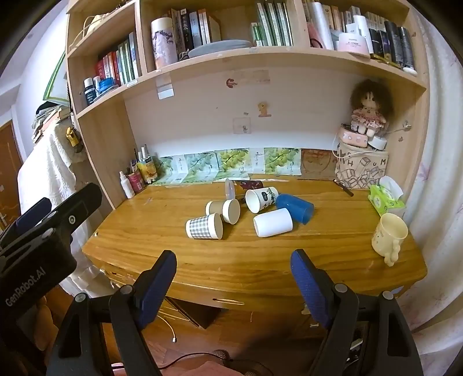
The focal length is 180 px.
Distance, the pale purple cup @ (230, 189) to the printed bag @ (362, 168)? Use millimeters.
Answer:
It comes to 477mm.
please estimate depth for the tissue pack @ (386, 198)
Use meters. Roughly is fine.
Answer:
Its depth is about 0.40m.
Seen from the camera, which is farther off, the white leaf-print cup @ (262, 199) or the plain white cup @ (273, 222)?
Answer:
The white leaf-print cup sits farther back.
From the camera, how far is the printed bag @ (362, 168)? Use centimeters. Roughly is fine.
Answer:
The camera is 51cm from the printed bag @ (362, 168).
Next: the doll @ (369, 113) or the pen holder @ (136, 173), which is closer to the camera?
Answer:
The doll, it seems.
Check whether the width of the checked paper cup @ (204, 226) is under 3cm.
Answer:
No.
